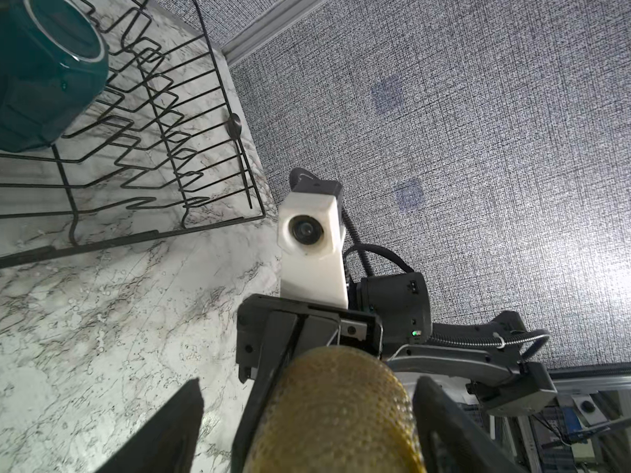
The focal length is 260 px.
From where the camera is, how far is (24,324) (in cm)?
21.3

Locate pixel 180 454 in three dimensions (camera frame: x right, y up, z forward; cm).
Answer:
(-4.4, -6.7, 8.3)

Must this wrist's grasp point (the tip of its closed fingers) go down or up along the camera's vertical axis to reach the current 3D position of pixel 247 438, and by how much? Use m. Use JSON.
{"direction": "down", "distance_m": 0.017}

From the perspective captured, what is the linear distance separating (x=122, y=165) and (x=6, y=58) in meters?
0.175

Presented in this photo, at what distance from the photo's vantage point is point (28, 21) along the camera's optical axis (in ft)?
0.519

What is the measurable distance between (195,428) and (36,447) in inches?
9.26

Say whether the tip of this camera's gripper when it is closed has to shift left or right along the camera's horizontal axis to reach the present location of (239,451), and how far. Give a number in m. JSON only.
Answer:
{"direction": "left", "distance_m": 0.023}

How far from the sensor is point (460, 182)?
0.643 m

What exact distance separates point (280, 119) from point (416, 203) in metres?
0.420

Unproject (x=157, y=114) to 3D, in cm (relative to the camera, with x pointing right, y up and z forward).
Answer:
(-25.0, 18.0, 40.8)

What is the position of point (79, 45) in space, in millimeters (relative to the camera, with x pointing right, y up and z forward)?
(-169, 128, 183)

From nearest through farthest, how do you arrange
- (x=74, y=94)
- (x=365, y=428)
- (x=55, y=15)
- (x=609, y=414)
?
(x=365, y=428), (x=55, y=15), (x=74, y=94), (x=609, y=414)

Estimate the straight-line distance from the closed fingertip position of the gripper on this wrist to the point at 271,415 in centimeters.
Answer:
1.3

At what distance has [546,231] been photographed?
2.011 feet

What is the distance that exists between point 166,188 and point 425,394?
1.365 ft

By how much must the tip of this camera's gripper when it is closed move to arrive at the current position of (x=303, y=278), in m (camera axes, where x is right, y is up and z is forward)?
(-0.003, 0.029, 0.064)

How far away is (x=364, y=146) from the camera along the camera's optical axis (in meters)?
0.686

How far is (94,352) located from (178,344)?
10.1 cm

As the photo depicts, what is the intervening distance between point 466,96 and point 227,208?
1.865 ft

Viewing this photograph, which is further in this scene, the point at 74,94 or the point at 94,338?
the point at 94,338

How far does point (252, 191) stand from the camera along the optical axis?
2.045ft

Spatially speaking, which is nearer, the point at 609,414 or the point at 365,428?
the point at 365,428

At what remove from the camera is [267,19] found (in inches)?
26.27

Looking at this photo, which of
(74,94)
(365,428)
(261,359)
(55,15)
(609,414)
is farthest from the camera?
(609,414)

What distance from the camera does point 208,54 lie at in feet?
1.930

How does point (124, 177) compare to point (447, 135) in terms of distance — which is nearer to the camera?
point (124, 177)

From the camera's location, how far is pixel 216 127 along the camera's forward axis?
550 mm
